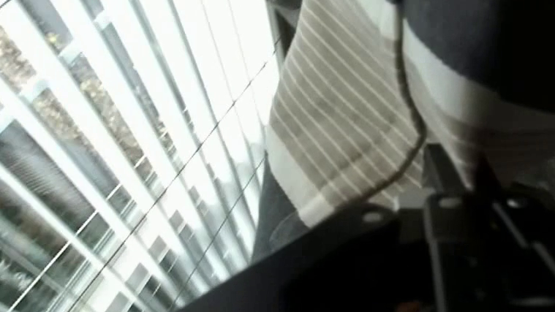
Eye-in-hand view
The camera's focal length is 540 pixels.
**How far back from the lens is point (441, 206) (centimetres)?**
I'd estimate 12.2 centimetres.

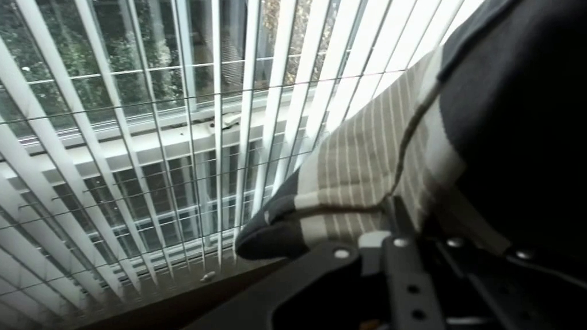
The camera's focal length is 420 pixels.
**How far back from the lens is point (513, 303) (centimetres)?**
I'd estimate 8.8 centimetres.

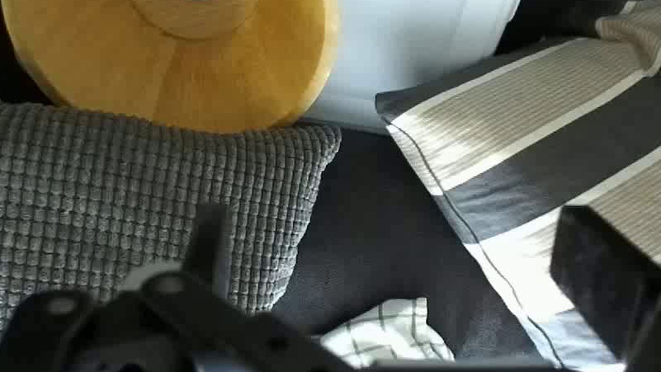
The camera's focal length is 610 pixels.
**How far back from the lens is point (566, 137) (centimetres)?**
I'd estimate 65.5 centimetres.

